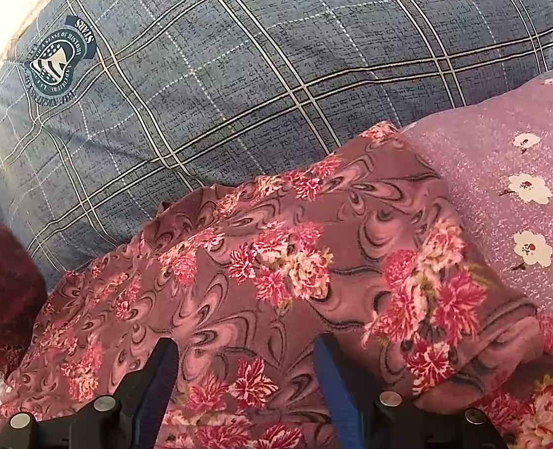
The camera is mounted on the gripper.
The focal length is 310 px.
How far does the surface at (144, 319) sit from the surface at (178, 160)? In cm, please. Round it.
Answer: Roughly 19 cm.
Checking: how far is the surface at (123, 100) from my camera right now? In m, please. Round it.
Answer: Roughly 0.30 m.
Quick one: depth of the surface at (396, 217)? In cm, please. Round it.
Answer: Roughly 14 cm.
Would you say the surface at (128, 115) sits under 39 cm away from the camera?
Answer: Yep.
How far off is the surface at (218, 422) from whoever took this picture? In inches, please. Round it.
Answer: Roughly 4 in.
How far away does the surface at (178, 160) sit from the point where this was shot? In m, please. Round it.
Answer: Roughly 0.31 m.
